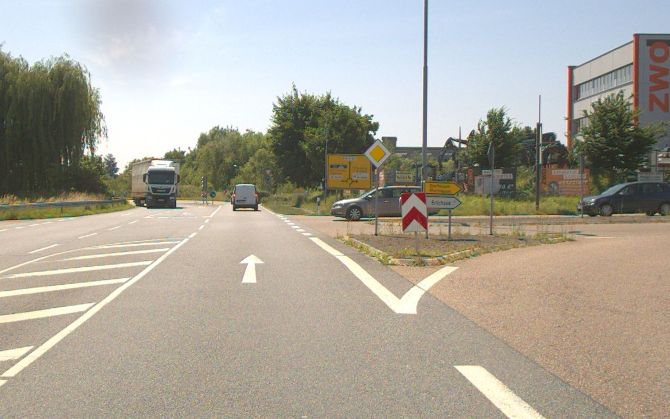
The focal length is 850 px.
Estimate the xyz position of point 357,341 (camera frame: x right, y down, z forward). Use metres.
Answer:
(0.23, 1.29, 8.73)

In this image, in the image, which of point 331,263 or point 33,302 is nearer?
point 33,302

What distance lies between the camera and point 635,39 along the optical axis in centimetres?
7656

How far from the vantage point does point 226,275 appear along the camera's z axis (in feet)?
48.1

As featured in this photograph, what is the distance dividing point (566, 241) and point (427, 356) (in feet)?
58.1

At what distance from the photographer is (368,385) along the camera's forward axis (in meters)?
6.86

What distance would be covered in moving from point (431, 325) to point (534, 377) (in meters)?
2.62

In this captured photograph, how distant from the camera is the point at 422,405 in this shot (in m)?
6.21

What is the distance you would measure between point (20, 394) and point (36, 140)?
72.9 metres

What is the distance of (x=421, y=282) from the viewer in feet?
45.5

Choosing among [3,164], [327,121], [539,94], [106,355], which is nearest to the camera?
[106,355]

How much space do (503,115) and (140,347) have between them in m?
47.9

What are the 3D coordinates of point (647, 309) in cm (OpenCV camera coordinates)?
(401, 123, 1126)

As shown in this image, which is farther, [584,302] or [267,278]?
[267,278]

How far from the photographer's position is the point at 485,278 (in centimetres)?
1463

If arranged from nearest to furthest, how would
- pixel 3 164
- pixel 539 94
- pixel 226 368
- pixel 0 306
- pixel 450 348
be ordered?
pixel 226 368, pixel 450 348, pixel 0 306, pixel 539 94, pixel 3 164

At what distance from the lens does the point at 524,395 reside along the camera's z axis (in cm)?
650

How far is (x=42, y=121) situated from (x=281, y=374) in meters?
72.1

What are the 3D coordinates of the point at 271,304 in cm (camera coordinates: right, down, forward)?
(-84, 119, 1112)

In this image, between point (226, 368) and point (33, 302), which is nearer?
point (226, 368)

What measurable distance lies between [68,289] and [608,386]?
28.2ft

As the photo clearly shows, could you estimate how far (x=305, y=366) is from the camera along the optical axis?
7.44 metres

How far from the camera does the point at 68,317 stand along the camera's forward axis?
1010 centimetres
